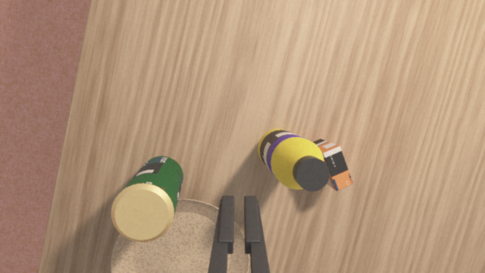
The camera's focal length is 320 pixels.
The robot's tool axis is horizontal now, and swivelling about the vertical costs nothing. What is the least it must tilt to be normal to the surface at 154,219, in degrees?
Approx. 90 deg
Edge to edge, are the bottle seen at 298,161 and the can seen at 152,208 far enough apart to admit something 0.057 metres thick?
Yes
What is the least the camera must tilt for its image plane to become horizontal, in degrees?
Approx. 10 deg
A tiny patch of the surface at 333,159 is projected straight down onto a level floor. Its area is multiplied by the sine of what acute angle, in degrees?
Approx. 90 deg
